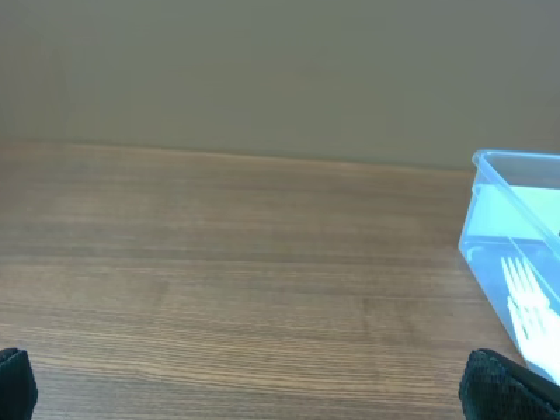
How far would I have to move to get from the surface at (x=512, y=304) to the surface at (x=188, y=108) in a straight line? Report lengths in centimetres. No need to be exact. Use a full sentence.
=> The actual distance between the surface at (x=512, y=304) and the surface at (x=188, y=108) is close to 44 centimetres.
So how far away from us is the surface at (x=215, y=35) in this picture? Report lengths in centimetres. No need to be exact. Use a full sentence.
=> The photo places the surface at (x=215, y=35) at a depth of 56 centimetres.
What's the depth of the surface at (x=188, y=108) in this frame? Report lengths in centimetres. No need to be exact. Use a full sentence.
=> From the viewpoint of this photo, the surface at (x=188, y=108) is 61 centimetres away.
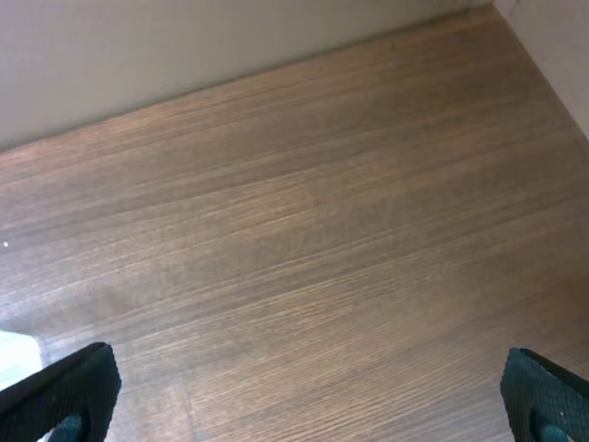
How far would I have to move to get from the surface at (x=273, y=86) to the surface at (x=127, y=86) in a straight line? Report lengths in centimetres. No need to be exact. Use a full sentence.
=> The actual distance between the surface at (x=273, y=86) and the surface at (x=127, y=86) is close to 16 centimetres.
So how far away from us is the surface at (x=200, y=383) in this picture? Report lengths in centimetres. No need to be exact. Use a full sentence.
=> The photo places the surface at (x=200, y=383) at a depth of 35 centimetres.
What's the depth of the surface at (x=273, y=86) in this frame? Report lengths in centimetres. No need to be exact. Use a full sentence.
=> From the viewpoint of this photo, the surface at (x=273, y=86) is 46 centimetres away.
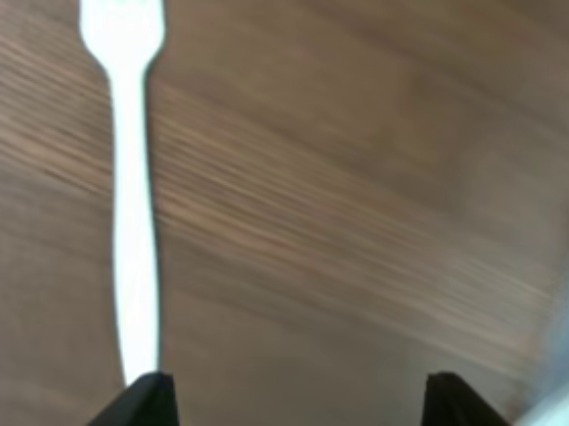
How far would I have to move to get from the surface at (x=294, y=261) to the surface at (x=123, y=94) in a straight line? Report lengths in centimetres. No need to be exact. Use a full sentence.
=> The actual distance between the surface at (x=294, y=261) and the surface at (x=123, y=94) is close to 9 centimetres.
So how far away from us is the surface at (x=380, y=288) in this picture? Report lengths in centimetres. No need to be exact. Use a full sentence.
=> The photo places the surface at (x=380, y=288) at a depth of 27 centimetres.
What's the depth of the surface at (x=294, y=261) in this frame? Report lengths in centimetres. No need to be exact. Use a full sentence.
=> From the viewpoint of this photo, the surface at (x=294, y=261) is 26 centimetres away.
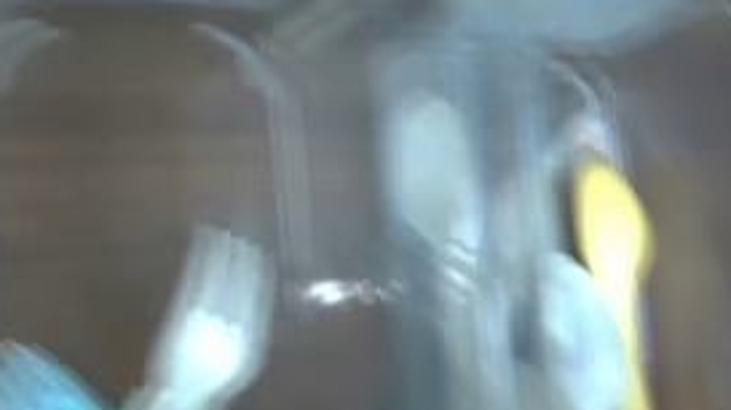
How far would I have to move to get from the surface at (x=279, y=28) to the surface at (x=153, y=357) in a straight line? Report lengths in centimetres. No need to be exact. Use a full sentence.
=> The actual distance between the surface at (x=279, y=28) and the surface at (x=153, y=357) is close to 13 centimetres.
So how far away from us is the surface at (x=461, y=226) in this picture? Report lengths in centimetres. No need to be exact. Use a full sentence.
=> The photo places the surface at (x=461, y=226) at a depth of 34 centimetres.
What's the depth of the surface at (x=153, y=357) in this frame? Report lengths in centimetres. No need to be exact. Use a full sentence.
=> From the viewpoint of this photo, the surface at (x=153, y=357) is 28 centimetres away.
